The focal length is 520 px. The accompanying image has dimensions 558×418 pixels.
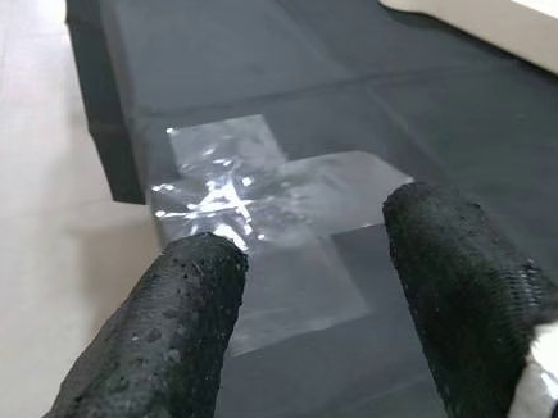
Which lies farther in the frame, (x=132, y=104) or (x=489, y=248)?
(x=132, y=104)

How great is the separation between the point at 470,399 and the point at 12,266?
3.626ft

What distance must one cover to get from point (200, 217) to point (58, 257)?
908 mm

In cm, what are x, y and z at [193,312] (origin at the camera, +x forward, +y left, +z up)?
(7.2, 1.2, -1.4)

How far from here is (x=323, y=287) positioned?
20.3cm

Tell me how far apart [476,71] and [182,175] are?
0.201 m

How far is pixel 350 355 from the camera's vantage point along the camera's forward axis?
0.594 ft

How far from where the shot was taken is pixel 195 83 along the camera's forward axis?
323mm

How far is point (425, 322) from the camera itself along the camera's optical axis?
82mm

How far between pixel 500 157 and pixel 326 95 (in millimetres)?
106

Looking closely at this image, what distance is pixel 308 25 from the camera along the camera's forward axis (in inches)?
15.07

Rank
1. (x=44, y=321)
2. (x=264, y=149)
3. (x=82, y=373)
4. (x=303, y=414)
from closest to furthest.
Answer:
1. (x=82, y=373)
2. (x=303, y=414)
3. (x=264, y=149)
4. (x=44, y=321)

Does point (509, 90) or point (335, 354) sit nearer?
point (335, 354)

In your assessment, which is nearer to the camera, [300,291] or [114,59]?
[300,291]

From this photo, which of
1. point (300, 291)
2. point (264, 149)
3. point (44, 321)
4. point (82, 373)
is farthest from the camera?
point (44, 321)

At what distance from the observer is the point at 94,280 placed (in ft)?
3.289

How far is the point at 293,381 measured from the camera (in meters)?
0.175

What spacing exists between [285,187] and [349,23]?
0.630 feet

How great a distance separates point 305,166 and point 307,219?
3.9cm

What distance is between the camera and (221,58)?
348 mm

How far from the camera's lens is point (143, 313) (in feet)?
0.225

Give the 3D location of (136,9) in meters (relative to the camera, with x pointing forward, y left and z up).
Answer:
(0.410, 0.111, 0.157)

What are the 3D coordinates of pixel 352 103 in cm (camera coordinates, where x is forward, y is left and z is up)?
(30.4, -4.3, 6.2)
